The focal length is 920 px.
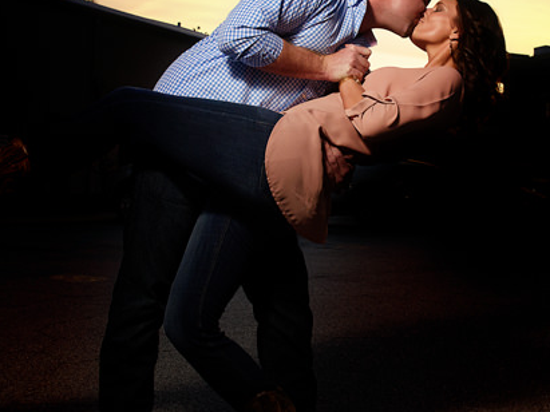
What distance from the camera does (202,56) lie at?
282cm

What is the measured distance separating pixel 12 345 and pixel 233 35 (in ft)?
11.9

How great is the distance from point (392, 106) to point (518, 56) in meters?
42.3

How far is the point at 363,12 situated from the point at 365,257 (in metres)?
8.39

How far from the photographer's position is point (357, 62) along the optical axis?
2.69 metres

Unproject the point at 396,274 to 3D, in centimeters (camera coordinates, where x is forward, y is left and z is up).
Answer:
(944, -126, -71)

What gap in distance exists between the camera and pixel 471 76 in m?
2.68

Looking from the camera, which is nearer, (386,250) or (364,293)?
(364,293)

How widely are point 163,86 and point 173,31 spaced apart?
24987 mm

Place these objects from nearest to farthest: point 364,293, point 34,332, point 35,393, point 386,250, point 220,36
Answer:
point 220,36 < point 35,393 < point 34,332 < point 364,293 < point 386,250

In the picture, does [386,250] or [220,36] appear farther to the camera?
[386,250]

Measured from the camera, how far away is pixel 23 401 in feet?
14.2

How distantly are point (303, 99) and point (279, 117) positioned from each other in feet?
0.75

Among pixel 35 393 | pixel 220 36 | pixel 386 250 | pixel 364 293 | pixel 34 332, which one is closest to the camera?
pixel 220 36

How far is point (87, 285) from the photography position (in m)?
8.27

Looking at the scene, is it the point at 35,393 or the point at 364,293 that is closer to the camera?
the point at 35,393

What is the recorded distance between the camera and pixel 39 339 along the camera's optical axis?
5.83m

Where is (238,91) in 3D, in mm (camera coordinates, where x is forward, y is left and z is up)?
(2806, 108, 349)

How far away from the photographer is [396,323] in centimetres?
656

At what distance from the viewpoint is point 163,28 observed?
1059 inches

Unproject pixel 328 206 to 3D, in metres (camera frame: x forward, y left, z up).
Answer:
(2.79, -0.16, 0.00)

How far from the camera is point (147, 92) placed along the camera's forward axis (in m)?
2.70

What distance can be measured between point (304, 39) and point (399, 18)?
0.32m
